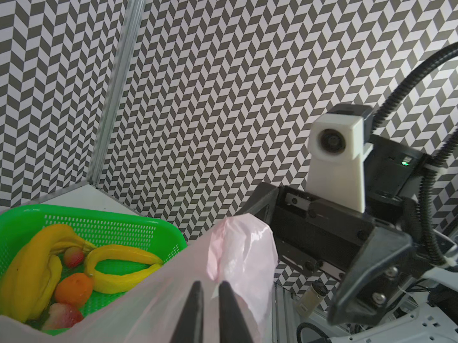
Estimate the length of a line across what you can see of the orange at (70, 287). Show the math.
True span ~ 5.9 cm
Opposite edges: (58, 284), (90, 293)
Span in the image = sqrt((90 - 58)**2 + (293 - 284)**2) = 33 px
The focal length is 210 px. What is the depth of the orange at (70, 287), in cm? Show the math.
Depth = focal length * true span / span in the image = 210 * 5.9 / 33 = 37.5 cm
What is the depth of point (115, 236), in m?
0.53
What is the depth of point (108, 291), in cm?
44.2
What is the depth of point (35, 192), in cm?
59.5
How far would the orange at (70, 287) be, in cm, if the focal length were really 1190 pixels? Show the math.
Depth = focal length * true span / span in the image = 1190 * 5.9 / 33 = 212.8 cm
